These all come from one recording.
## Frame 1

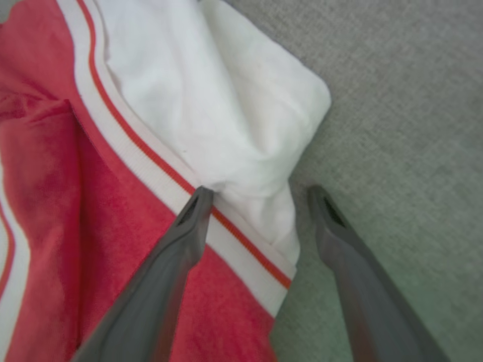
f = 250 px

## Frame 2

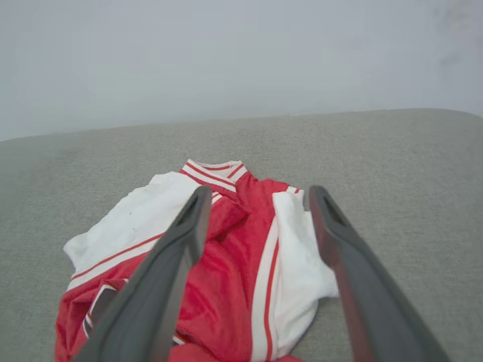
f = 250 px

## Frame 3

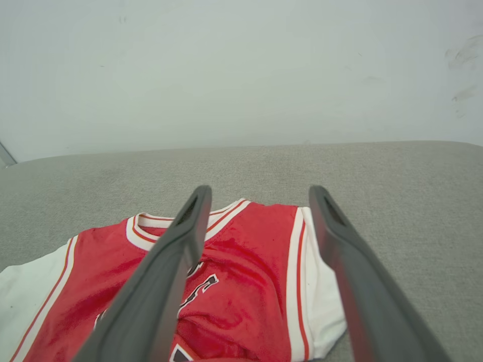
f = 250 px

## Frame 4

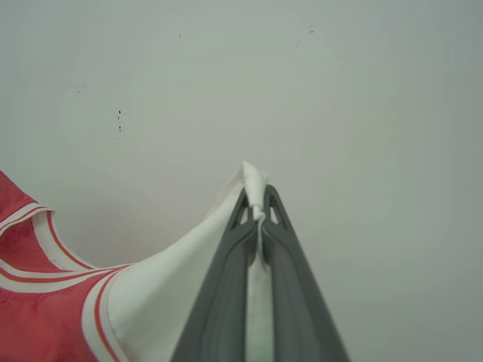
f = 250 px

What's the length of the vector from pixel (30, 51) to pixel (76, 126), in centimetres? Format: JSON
{"estimate_cm": 17.7}

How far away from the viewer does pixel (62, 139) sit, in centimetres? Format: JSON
{"estimate_cm": 45.4}

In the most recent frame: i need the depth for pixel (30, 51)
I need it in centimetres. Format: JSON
{"estimate_cm": 45.6}

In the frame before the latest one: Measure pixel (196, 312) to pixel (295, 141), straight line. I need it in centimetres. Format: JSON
{"estimate_cm": 52.9}

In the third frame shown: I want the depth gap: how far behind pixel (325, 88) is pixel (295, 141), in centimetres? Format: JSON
{"estimate_cm": 9.1}

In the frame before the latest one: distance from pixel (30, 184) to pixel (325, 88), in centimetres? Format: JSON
{"estimate_cm": 66.4}

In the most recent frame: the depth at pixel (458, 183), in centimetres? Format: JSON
{"estimate_cm": 31.4}

